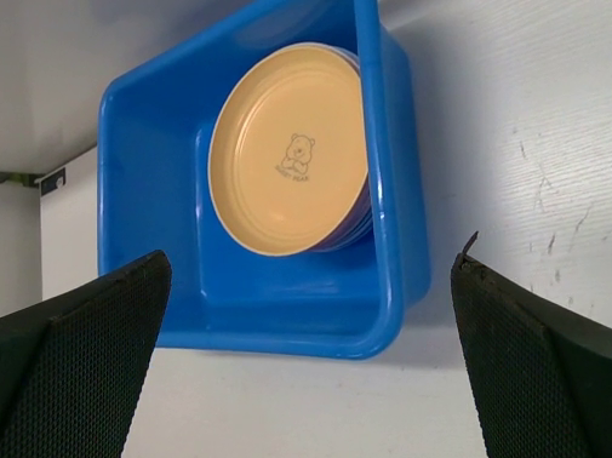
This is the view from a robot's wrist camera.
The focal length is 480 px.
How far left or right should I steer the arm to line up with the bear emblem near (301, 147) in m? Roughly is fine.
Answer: My estimate is 0.02 m left.
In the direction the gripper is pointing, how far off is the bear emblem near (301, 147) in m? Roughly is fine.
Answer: About 0.25 m.
